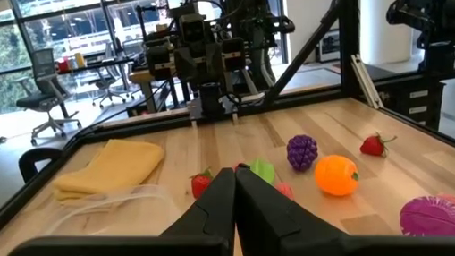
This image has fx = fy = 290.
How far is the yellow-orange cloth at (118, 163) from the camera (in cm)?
51.3
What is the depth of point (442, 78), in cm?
72.9
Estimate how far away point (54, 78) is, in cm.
377.0
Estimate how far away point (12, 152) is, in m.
3.650
